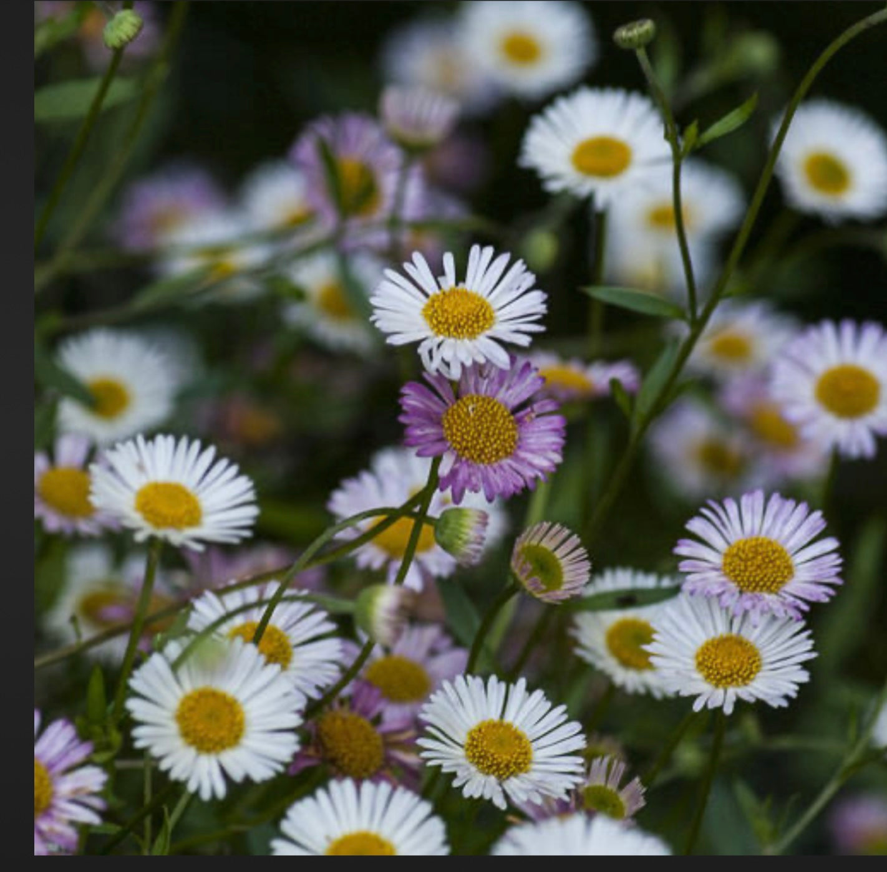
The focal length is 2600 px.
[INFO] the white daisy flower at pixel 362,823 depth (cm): 29.9
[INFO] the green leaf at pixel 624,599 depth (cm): 34.5
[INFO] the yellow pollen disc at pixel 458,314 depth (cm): 31.2
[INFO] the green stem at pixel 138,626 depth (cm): 32.0
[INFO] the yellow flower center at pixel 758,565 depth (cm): 31.9
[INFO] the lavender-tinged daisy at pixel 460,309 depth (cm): 31.2
